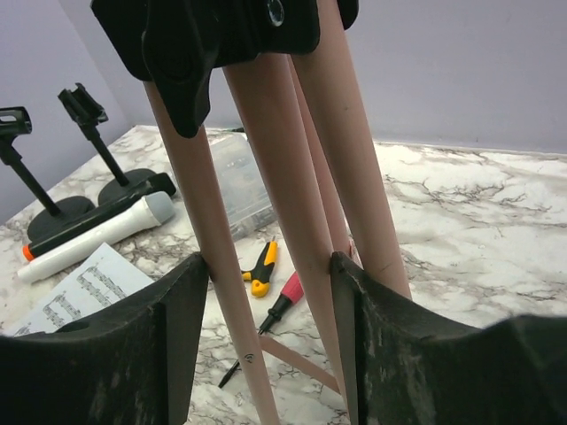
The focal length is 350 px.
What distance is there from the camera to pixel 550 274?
33.9cm

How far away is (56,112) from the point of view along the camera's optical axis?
736 millimetres

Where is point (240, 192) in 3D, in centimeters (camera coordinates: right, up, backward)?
(-6.4, 3.1, -48.5)

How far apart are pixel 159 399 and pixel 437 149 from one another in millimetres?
530

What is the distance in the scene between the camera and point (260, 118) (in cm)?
12.1

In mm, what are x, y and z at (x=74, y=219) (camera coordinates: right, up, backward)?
(-348, -7, -566)

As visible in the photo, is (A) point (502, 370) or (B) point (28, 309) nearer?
(A) point (502, 370)

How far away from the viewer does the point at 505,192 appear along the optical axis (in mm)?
429

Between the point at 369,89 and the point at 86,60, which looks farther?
the point at 86,60

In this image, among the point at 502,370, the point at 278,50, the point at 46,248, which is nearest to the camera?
the point at 502,370

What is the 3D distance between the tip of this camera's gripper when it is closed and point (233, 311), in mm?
29

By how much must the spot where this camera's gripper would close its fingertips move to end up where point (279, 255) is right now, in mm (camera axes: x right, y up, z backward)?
(-3, -31, -287)

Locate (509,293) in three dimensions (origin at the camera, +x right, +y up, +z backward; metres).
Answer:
(0.217, -0.076, -0.334)

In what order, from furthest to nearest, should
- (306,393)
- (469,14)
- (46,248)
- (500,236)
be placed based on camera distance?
(46,248) > (469,14) > (500,236) > (306,393)

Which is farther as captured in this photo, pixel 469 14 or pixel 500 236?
pixel 469 14

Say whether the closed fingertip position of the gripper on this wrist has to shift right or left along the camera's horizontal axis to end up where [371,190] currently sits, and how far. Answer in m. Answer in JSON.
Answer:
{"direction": "right", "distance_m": 0.037}

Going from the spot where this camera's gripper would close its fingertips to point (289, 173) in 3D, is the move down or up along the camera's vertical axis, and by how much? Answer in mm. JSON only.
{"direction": "up", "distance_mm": 35}

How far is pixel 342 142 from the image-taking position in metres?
0.12

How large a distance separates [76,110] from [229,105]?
11.42 inches

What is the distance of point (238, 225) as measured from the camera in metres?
0.46

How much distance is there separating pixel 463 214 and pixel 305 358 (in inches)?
10.07

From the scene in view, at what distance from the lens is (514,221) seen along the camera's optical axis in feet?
1.29

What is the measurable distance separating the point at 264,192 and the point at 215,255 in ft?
1.12

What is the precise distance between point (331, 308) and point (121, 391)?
4.22 inches

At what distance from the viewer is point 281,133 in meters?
0.12

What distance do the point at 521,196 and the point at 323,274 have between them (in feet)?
1.26

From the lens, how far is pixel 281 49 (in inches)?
4.01
